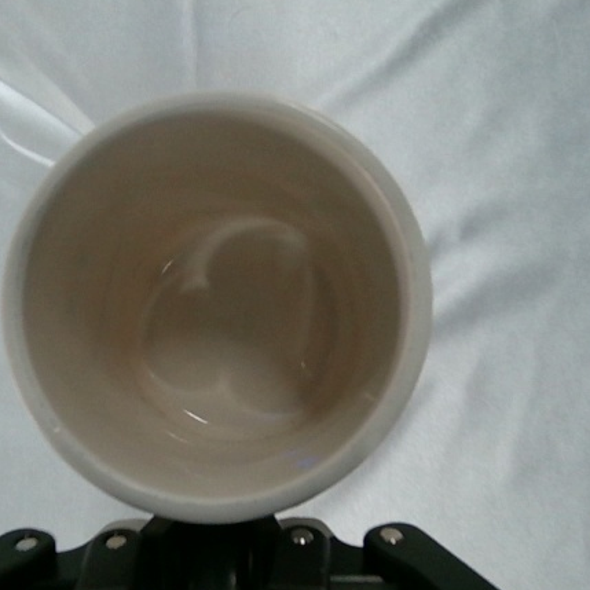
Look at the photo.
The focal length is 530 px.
Sliding the white cloth at (x=523, y=98) over to the cup would move it in the image in this vertical direction: down.
To place the white cloth at (x=523, y=98) at the cup, the robot would have to move it horizontally to the left in the image.
Pushing the white cloth at (x=523, y=98) to the cup moves it, in depth from the camera, closer
